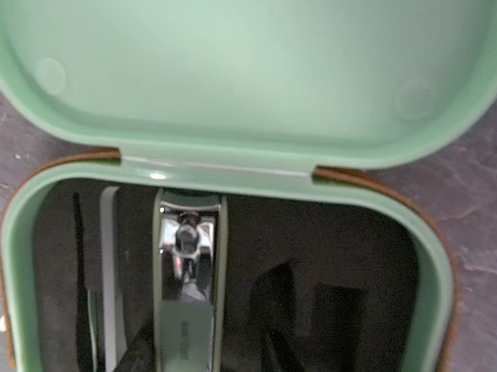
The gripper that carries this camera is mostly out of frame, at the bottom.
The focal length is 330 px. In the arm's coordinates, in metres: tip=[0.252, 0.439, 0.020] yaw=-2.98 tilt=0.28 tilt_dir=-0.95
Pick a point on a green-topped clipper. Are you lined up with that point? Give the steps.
Green-topped clipper: pixel (189, 295)
Going straight down, the gripper lands at: (213, 360)
Offset right in the image ≈ -0.005 m
Offset up in the image ≈ 0.024 m
Image right, in the arm's axes = (cos(yaw), sin(yaw)) = (cos(-2.98), sin(-2.98)) = (-0.987, -0.161)
Image up, in the arm's axes = (-sin(yaw), cos(yaw)) = (0.161, -0.987)
Move = offset right × image right + offset up × image up = -0.005 × (-0.987, -0.161) + 0.024 × (0.161, -0.987) = (0.009, -0.023) m
Target = tip + move = (0.252, 0.439) + (0.009, -0.023) = (0.261, 0.416) m
Length of the move = √(0.009² + (-0.023)²) = 0.025 m
Lined up (within 0.02 m)? 0.025 ≥ 0.02, so no
